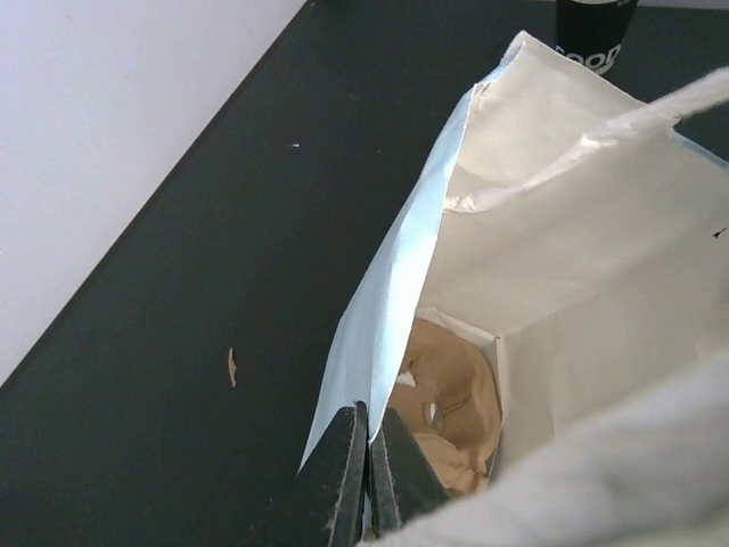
Measured from the camera, pixel 656,39 is 0.497 m away.
Measured from the camera, pixel 465,368 is 0.316 m away.
Measured from the camera, pixel 224,296 is 0.478 m away.
Measured from the camera, pixel 97,147 is 0.523 m away.
Measured from the camera, pixel 222,254 is 0.506 m away.
Measured from the camera, pixel 594,397 is 0.223 m away.
